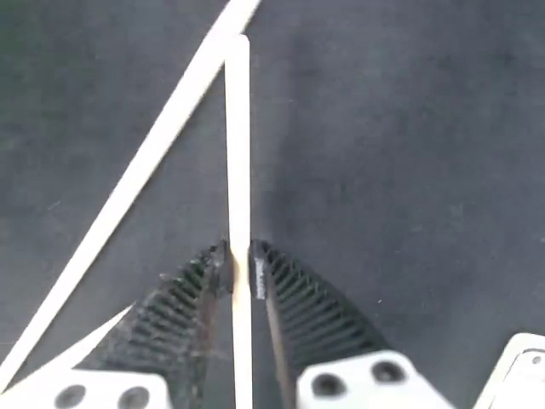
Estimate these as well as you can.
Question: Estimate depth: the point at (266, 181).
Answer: 15.2cm

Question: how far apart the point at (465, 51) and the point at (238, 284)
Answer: 11.7cm

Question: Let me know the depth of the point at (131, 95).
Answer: 14.1cm

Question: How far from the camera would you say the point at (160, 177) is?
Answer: 15.1cm

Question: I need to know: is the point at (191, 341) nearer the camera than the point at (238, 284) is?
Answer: yes

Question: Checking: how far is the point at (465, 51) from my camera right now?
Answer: 14.1cm

